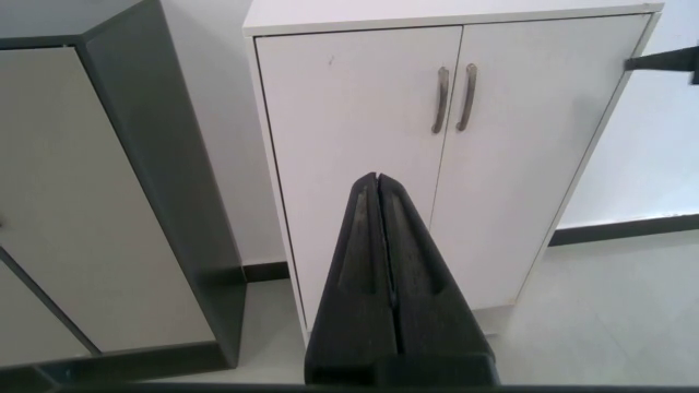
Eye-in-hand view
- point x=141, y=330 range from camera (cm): 68.6
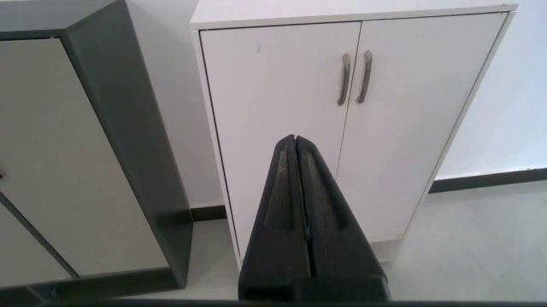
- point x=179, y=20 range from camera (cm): 61.4
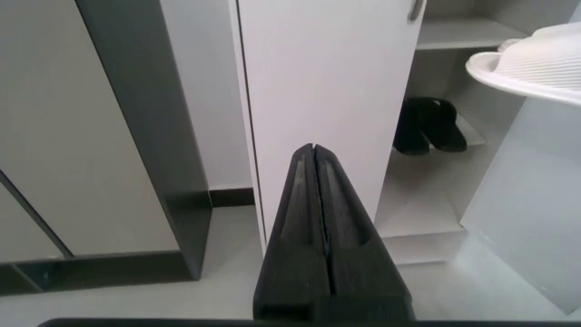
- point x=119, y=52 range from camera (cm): 41.8
